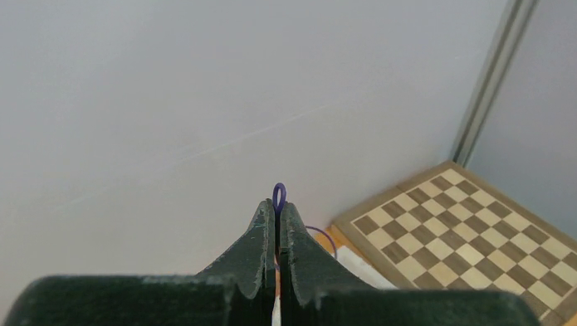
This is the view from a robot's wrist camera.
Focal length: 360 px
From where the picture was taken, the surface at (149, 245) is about 0.379 m away.
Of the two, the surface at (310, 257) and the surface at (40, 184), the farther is the surface at (40, 184).
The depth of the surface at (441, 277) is 0.490 m.
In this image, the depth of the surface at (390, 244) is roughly 0.532 m.
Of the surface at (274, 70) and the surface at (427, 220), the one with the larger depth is the surface at (427, 220).
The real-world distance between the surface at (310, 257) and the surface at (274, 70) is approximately 0.288 m.
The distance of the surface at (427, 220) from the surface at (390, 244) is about 0.083 m.
